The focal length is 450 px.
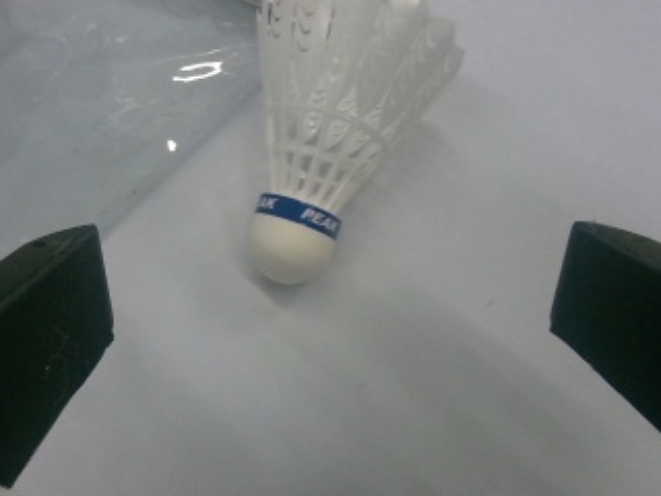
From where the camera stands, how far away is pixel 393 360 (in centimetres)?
13.4

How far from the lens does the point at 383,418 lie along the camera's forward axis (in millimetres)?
128

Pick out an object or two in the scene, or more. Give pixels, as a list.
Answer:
- shuttlecock (331, 135)

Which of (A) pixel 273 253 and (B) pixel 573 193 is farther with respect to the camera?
(B) pixel 573 193

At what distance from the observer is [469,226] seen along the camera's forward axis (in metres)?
0.150

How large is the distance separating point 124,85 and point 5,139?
0.167 ft

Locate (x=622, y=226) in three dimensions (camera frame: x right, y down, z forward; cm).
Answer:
(9.3, -0.7, 14.9)

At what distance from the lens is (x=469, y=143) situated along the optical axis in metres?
0.162

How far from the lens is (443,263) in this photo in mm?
145

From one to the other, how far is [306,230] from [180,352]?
0.181 feet

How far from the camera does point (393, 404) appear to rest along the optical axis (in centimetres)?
12.9

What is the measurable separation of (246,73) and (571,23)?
0.423ft

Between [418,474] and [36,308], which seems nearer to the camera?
[36,308]

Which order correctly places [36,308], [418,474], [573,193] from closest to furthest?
[36,308] < [418,474] < [573,193]

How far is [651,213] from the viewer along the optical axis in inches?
5.93

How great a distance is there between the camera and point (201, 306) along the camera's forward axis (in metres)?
0.140

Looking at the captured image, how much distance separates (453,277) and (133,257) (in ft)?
0.344

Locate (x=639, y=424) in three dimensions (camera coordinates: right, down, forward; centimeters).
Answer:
(8.3, 4.8, 12.7)
